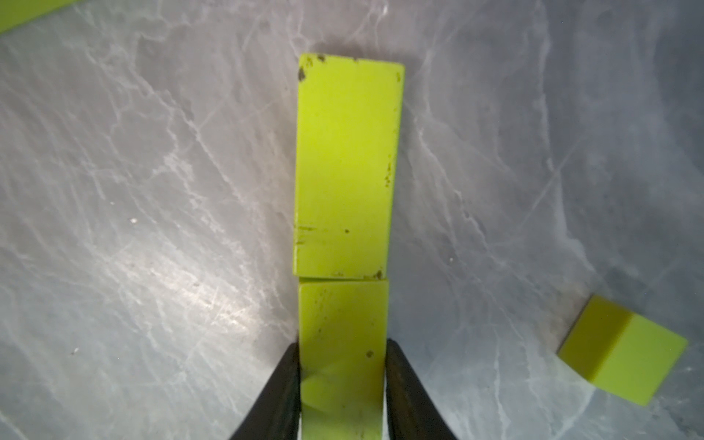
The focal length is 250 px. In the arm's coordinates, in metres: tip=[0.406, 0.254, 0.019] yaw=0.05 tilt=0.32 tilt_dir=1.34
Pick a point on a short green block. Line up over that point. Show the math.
Short green block: at (343, 312)
Going straight down, the gripper lands at: (346, 355)
Error right in the picture ~ -0.002 m
Error up in the picture ~ 0.023 m
Picture right, in the arm's axes = (cos(yaw), sin(yaw)) = (cos(0.05), sin(0.05)) = (0.999, 0.050)
Picture up, in the arm's axes = (-sin(yaw), cos(yaw)) = (-0.050, 0.999)
Move = error right * picture right + error up * picture up = -0.002 * (0.999, 0.050) + 0.023 * (-0.050, 0.999) = (-0.003, 0.023) m
New position = tip + move = (0.406, 0.254) + (-0.003, 0.023) = (0.403, 0.277) m
Distance to move = sqrt((-0.003)**2 + 0.023**2) = 0.023 m
Lined up before moving (within 0.02 m)? 0.023 >= 0.02, so no
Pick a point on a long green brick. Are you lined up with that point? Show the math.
Long green brick: at (345, 163)
Going straight down, the gripper lands at: (346, 355)
Error right in the picture ~ -0.002 m
Error up in the picture ~ 0.067 m
Picture right, in the arm's axes = (cos(yaw), sin(yaw)) = (cos(0.05), sin(0.05)) = (0.999, 0.050)
Picture up, in the arm's axes = (-sin(yaw), cos(yaw)) = (-0.050, 0.999)
Move = error right * picture right + error up * picture up = -0.002 * (0.999, 0.050) + 0.067 * (-0.050, 0.999) = (-0.005, 0.067) m
New position = tip + move = (0.406, 0.254) + (-0.005, 0.067) = (0.401, 0.321) m
Distance to move = sqrt((-0.005)**2 + 0.067**2) = 0.067 m
Lined up (within 0.02 m)? 0.067 >= 0.02, so no
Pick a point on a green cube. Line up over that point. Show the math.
Green cube: at (624, 350)
Going straight down, the gripper lands at: (346, 355)
Error right in the picture ~ 0.105 m
Error up in the picture ~ 0.004 m
Picture right, in the arm's axes = (cos(yaw), sin(yaw)) = (cos(0.05), sin(0.05)) = (0.999, 0.050)
Picture up, in the arm's axes = (-sin(yaw), cos(yaw)) = (-0.050, 0.999)
Move = error right * picture right + error up * picture up = 0.105 * (0.999, 0.050) + 0.004 * (-0.050, 0.999) = (0.105, 0.009) m
New position = tip + move = (0.406, 0.254) + (0.105, 0.009) = (0.511, 0.263) m
Distance to move = sqrt(0.105**2 + 0.009**2) = 0.105 m
Lined up before moving (within 0.02 m)? 0.105 >= 0.02, so no
